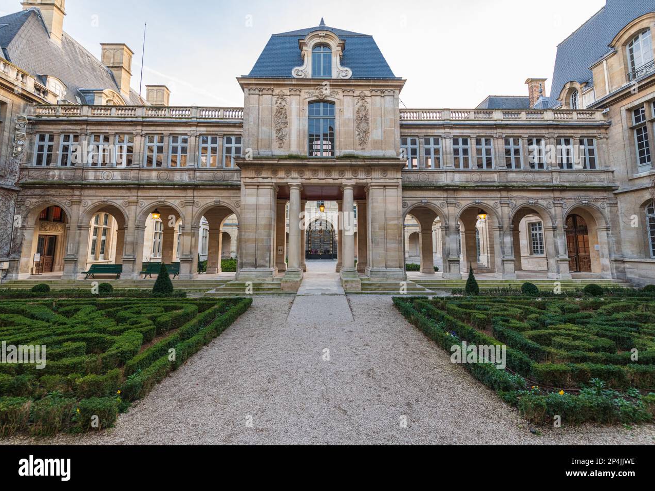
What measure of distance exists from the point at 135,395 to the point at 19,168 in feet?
75.9

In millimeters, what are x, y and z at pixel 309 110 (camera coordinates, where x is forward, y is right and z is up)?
(17177, -1193, 8630)

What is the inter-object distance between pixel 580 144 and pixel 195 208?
27.5 m

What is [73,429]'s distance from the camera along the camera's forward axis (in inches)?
133

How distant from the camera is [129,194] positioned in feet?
60.1

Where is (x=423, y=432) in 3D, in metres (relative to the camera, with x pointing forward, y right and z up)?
(3.57, 1.26, -2.46)

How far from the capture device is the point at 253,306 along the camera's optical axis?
11592 millimetres

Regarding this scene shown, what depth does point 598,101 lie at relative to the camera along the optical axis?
19111 mm

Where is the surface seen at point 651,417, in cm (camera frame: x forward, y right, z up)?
(363, 433, -230)

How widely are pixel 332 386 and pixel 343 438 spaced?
4.72 ft

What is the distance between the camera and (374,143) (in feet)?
54.9

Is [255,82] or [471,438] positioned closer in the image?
[471,438]

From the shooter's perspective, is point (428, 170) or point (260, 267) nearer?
point (260, 267)

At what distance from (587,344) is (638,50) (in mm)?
23474

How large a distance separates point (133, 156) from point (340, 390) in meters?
21.4

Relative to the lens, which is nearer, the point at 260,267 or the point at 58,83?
the point at 260,267

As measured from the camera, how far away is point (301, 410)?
4.09 meters

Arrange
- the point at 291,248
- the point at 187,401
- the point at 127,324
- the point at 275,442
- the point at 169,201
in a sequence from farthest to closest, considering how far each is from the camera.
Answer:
the point at 169,201
the point at 291,248
the point at 127,324
the point at 187,401
the point at 275,442

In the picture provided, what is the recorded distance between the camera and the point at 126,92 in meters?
28.4

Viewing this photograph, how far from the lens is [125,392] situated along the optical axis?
416cm

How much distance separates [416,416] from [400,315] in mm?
6242

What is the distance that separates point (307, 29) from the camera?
19.0m

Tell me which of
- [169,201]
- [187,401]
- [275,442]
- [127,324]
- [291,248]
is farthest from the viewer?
[169,201]
